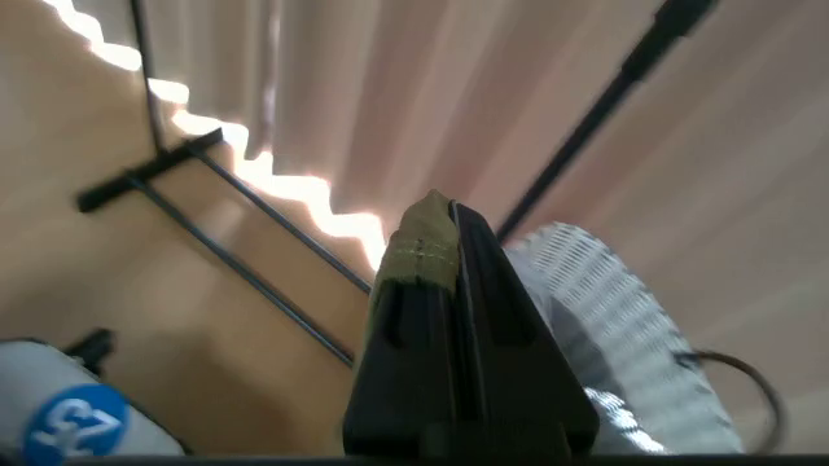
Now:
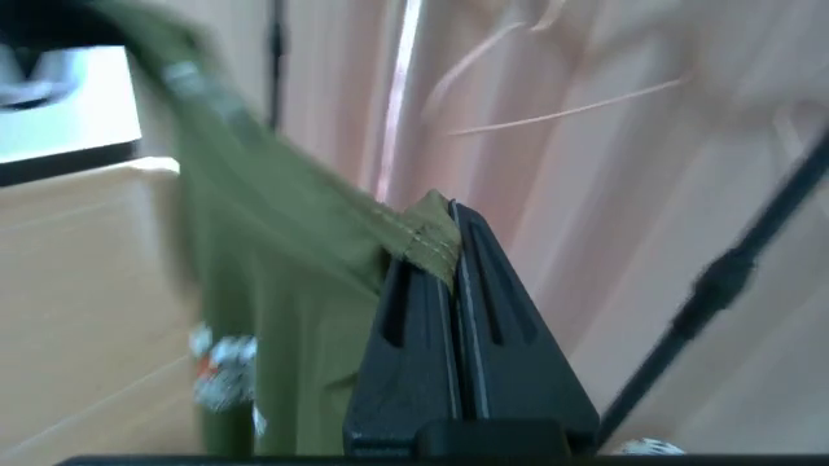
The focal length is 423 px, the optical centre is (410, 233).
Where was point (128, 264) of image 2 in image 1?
out of view
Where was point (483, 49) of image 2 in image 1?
out of view
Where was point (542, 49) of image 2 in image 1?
out of view
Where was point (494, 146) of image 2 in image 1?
out of view
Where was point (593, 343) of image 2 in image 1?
[517, 143]
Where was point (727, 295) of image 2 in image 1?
[694, 20]
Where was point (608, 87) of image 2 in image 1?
out of view
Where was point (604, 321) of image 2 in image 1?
[531, 117]
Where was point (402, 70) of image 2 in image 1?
out of view
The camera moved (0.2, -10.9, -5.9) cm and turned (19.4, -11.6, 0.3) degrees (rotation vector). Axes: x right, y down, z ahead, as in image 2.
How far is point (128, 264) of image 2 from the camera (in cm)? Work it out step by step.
In image 1: out of view, so can't triangulate
Depth by eye ≈ 128.4 cm
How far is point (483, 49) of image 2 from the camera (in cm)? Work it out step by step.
In image 1: out of view, so can't triangulate
Depth by eye ≈ 62.6 cm
